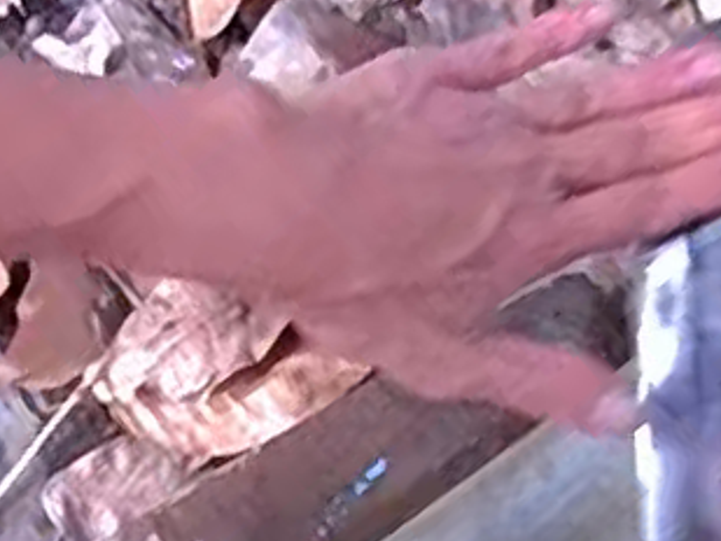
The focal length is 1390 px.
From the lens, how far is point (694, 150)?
1.383 ft

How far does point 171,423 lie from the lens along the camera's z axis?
481mm

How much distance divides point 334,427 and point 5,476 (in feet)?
0.38

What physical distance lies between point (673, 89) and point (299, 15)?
0.15 meters

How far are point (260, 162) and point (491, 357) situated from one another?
91mm

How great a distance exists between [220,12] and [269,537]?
0.21 meters

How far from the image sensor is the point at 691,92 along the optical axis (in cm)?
42.7

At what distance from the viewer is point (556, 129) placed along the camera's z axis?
16.28 inches

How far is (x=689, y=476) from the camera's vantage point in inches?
16.84

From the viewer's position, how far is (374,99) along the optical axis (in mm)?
391

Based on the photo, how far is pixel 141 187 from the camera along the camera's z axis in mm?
330

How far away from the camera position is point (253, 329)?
19.00 inches

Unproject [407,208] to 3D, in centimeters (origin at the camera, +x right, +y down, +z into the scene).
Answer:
(1.2, -1.7, 37.5)

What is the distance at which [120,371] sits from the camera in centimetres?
47.7

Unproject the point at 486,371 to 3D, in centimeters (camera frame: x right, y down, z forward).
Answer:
(3.5, 2.9, 39.5)

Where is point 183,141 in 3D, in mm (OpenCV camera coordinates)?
(-44, -32, 338)

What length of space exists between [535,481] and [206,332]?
0.414 ft
